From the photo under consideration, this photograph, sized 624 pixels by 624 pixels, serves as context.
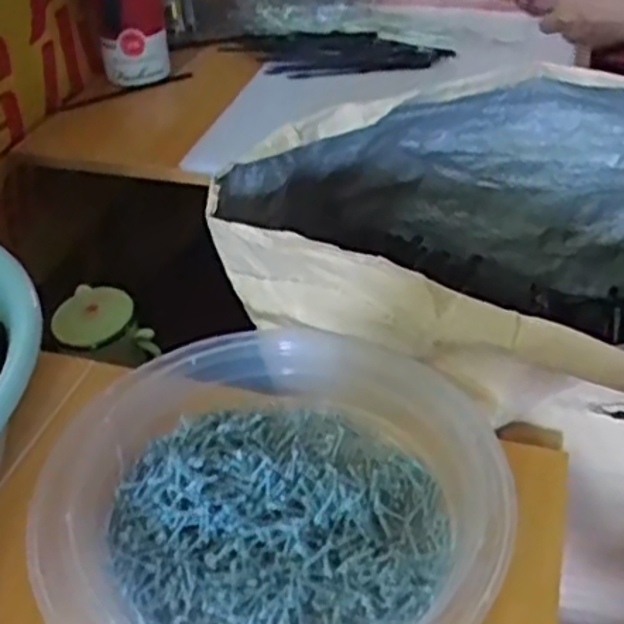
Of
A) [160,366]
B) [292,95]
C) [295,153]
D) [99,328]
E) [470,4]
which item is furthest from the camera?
[470,4]

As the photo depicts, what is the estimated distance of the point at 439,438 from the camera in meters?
0.446

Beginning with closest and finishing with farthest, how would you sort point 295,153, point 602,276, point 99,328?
point 295,153
point 602,276
point 99,328

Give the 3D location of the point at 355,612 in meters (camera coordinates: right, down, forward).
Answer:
(0.019, 0.134, 0.380)

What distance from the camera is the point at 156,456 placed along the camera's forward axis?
441mm

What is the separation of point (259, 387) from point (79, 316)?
0.339 m

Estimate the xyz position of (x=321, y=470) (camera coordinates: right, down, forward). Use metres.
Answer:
(0.005, 0.083, 0.440)

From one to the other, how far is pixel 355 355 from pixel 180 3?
736mm

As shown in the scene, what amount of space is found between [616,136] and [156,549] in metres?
0.425

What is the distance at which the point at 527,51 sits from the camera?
105.0 cm

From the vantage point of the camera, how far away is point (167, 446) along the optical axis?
0.447 metres

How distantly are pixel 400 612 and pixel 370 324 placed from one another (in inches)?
6.34

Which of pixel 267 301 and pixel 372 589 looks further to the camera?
pixel 267 301

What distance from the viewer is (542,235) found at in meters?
0.652

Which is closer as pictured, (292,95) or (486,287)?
(486,287)

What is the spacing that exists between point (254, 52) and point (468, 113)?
1.616ft

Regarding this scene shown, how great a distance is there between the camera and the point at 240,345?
1.616ft

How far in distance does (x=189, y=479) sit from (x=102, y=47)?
2.254ft

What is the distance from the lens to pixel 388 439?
1.560 ft

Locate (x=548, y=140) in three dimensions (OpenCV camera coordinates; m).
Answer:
(0.177, -0.128, 0.615)

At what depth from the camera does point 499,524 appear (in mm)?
377

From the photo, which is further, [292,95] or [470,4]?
[470,4]

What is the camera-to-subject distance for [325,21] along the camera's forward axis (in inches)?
41.55
